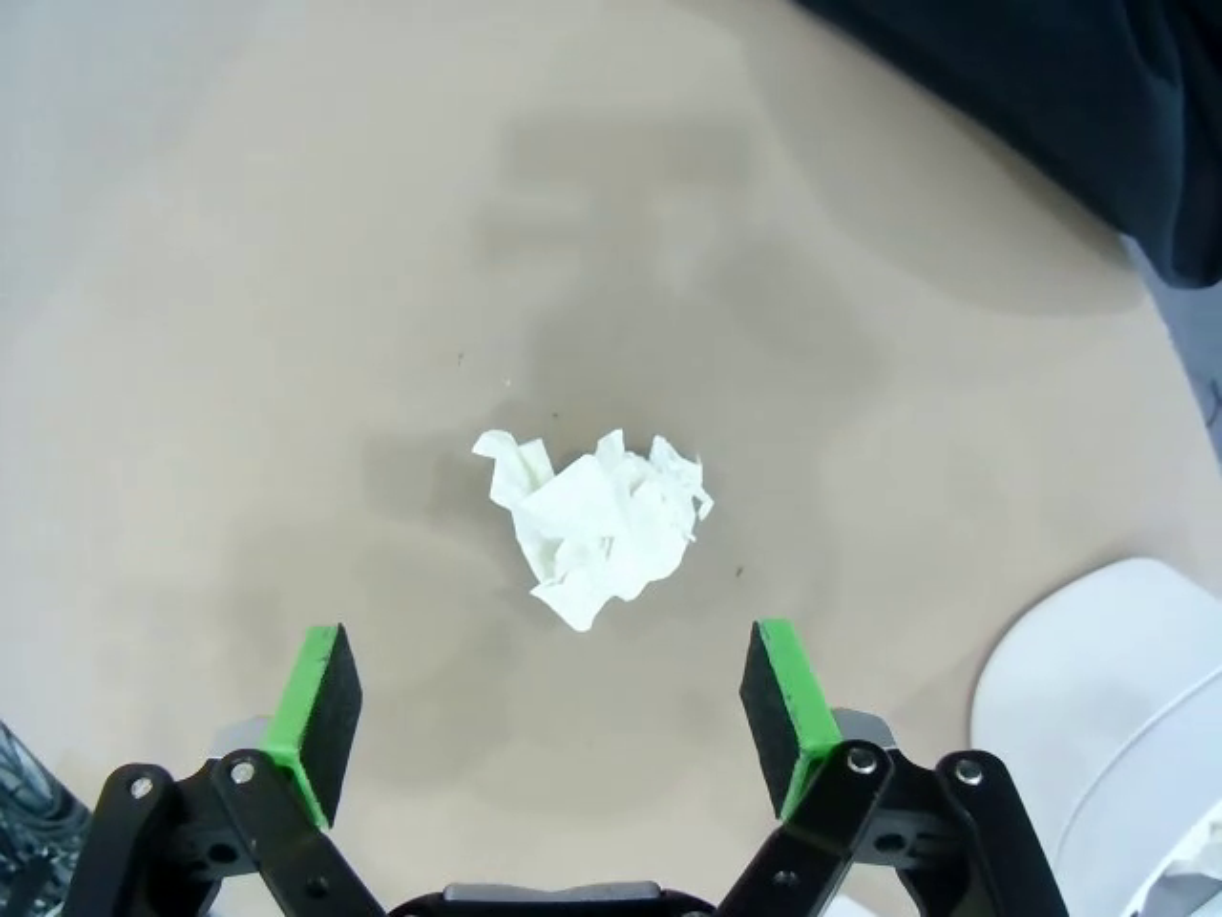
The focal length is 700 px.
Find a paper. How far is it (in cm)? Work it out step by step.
Pixel: (604, 526)
Endpoints: (518, 538), (695, 462)
Apparent size = √((695 − 518)² + (538 − 462)²) = 193 px
Real size ≈ 6.4 cm
Distance = focal length × real size / apparent size = 700 × 6.4 / 193 = 23.2 cm
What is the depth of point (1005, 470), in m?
0.24
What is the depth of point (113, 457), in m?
0.23
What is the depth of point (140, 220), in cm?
20.6
